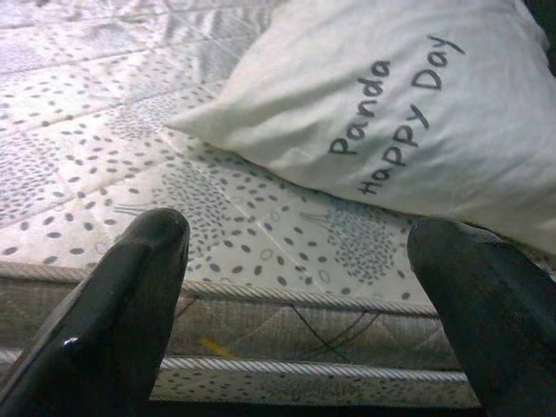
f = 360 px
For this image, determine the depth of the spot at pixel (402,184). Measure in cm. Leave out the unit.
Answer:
30.3
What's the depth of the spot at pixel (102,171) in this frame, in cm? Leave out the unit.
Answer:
31.0
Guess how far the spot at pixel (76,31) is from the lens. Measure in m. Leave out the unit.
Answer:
0.461
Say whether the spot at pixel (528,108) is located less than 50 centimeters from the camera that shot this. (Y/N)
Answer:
Y.
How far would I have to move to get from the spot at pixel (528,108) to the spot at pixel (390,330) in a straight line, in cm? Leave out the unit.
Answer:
21.3
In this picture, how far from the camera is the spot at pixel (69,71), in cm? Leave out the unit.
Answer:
40.0
